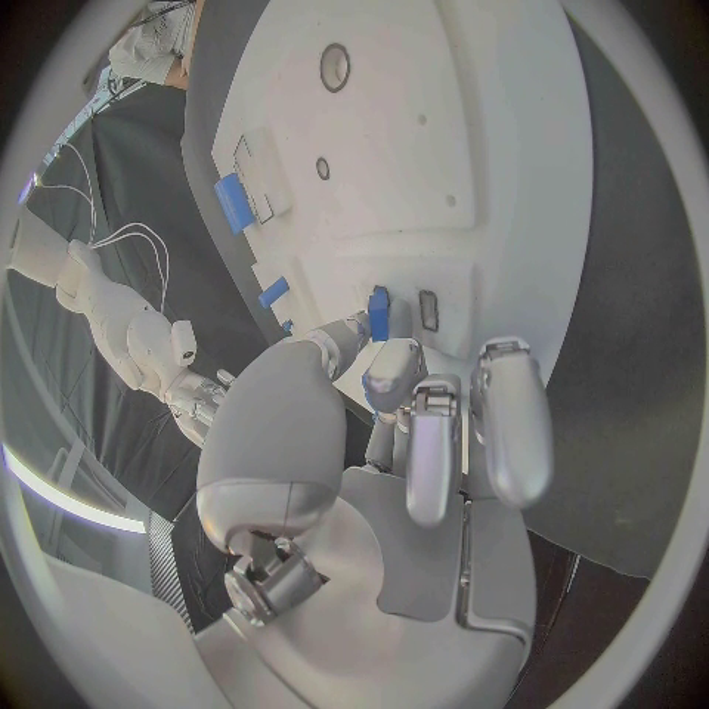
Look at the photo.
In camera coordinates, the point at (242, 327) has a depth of 1.017m.
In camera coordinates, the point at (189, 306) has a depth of 0.767m.
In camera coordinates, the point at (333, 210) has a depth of 0.121m.
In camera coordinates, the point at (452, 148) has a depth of 0.058m.
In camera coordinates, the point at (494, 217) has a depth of 0.068m.
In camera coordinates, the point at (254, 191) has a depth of 0.151m.
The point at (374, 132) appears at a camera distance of 0.073m.
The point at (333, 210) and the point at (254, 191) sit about 0.098m from each other.
